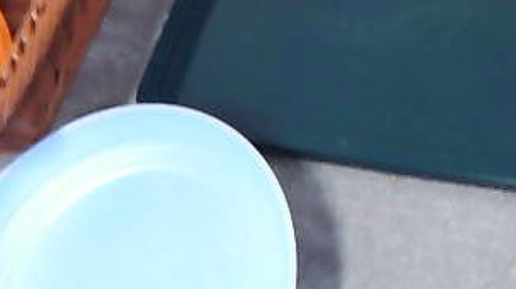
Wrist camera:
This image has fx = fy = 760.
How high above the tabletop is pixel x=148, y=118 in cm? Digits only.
2.2
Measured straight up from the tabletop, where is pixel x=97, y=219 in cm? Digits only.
0.0
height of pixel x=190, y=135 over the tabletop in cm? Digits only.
1.7
